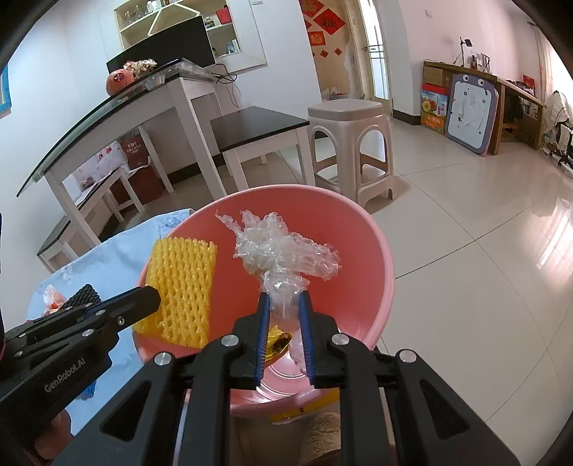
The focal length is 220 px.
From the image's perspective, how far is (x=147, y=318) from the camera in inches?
4.92

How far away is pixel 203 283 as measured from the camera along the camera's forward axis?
0.463ft

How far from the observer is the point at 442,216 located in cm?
85.1

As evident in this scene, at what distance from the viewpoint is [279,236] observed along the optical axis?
142mm

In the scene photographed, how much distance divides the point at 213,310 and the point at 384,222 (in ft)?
2.751

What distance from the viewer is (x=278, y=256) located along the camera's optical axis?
13.2cm

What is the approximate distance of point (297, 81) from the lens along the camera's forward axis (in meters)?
1.392

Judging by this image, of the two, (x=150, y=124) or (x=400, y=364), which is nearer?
(x=400, y=364)

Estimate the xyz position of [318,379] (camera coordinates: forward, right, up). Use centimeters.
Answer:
(6.4, 1.2, -4.7)

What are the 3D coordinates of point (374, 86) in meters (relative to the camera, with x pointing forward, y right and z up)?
(2.285, 1.221, 2.143)

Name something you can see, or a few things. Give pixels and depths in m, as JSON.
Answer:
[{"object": "pink basin", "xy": [372, 283], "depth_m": 0.154}]

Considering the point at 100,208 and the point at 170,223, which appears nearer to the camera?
the point at 170,223

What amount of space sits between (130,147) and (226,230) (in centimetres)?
169.3

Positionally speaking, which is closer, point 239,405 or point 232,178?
point 239,405

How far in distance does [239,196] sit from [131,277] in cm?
17.4

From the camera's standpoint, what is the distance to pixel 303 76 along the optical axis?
4.488 ft

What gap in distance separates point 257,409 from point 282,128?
73.6cm

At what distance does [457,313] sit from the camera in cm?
54.2
